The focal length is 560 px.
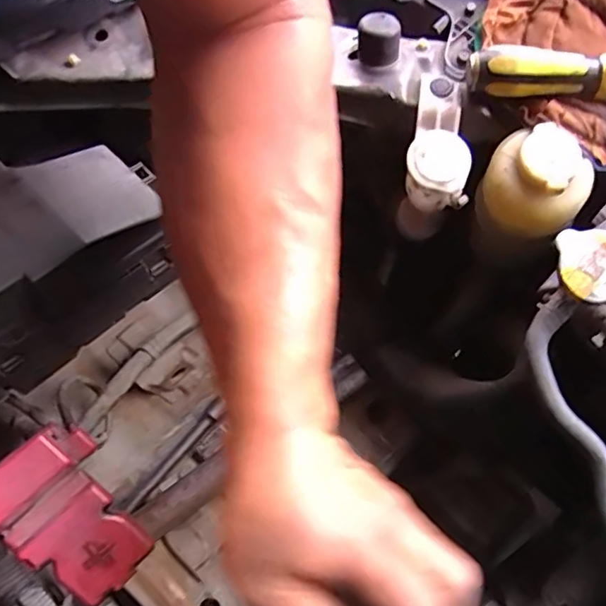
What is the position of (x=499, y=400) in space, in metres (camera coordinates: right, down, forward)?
(0.163, 0.081, 0.443)

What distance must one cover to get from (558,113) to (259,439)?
0.973ft

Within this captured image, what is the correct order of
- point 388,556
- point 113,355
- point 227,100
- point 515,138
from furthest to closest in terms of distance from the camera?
point 113,355
point 515,138
point 227,100
point 388,556

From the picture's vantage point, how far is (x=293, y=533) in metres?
0.24

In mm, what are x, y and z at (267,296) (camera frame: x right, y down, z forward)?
(-15, -2, 282)

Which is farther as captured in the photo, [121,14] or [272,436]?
[121,14]

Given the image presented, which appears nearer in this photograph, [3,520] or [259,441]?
[259,441]

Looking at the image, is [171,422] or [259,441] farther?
[171,422]

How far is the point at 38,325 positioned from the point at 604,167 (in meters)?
0.39

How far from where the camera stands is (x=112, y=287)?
1.347ft

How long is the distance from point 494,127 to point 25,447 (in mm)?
370

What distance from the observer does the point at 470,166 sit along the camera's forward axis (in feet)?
1.25

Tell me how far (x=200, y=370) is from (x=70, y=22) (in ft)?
0.95

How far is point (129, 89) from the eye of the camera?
1.404ft

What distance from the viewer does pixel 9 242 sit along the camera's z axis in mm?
370

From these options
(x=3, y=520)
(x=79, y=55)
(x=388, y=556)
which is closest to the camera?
(x=388, y=556)

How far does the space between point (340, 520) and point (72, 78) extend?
35.6 centimetres

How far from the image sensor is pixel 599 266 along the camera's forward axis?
31.4cm

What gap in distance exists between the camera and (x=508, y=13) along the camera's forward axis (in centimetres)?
41.0

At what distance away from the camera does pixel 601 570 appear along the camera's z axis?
39.6 centimetres

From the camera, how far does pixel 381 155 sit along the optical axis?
47.1cm

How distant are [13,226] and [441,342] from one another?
1.085 feet

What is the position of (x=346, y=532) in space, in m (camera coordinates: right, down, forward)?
(0.020, 0.104, 0.248)
